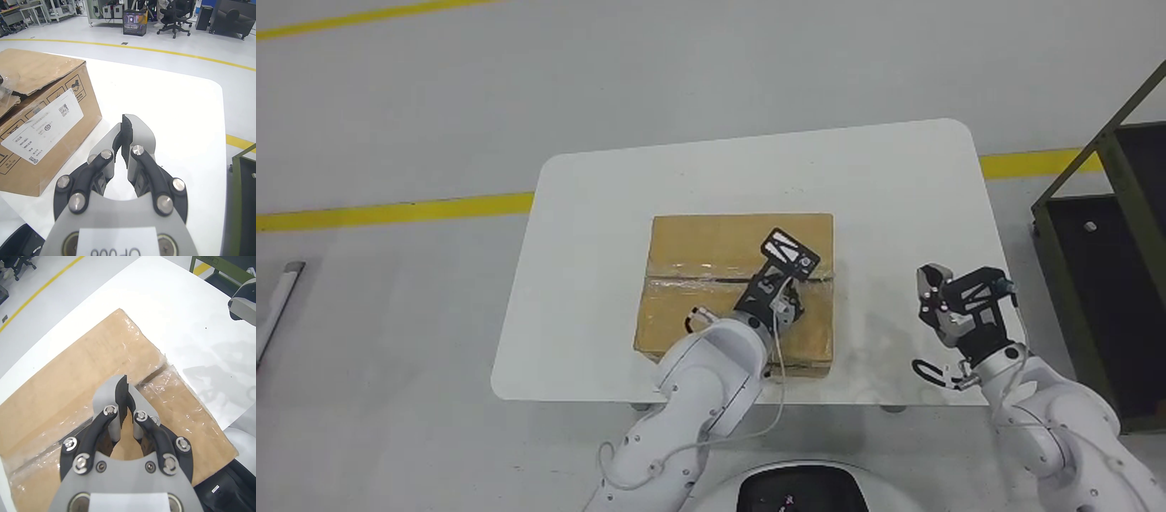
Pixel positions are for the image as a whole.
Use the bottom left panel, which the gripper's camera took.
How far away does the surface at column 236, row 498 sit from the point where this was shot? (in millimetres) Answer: 438 millimeters
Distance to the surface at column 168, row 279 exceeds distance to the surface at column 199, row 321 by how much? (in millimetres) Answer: 52 millimeters
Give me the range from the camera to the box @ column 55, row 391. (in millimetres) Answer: 168 millimeters
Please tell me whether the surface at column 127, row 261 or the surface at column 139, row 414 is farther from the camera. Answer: The surface at column 127, row 261
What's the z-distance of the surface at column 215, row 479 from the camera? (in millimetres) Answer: 509 millimeters
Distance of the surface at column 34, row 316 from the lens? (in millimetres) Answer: 1444 millimeters
